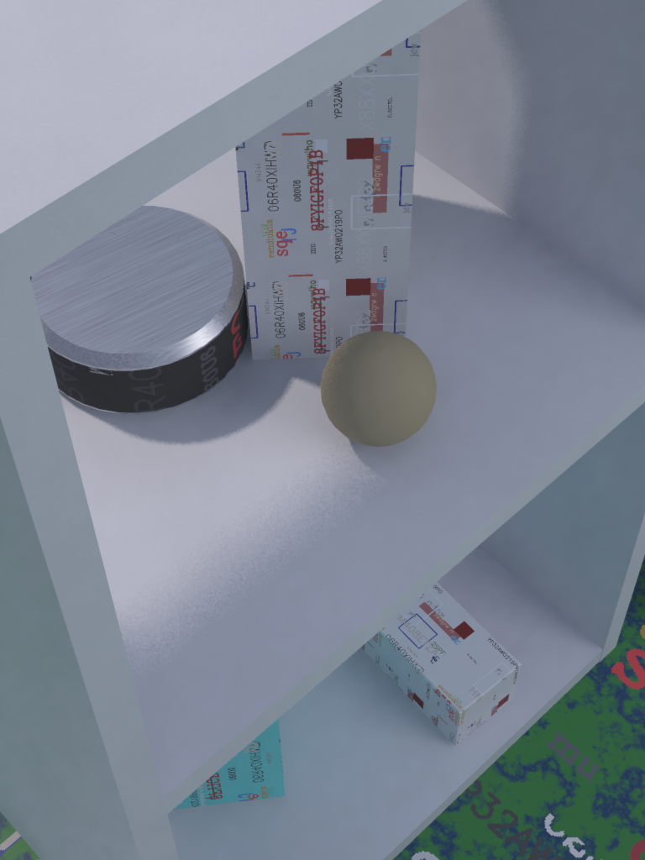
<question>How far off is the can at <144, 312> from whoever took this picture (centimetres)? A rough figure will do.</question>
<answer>53 cm</answer>
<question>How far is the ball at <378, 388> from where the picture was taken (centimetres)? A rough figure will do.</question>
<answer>51 cm</answer>
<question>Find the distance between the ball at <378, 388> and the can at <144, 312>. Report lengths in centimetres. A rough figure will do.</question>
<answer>9 cm</answer>
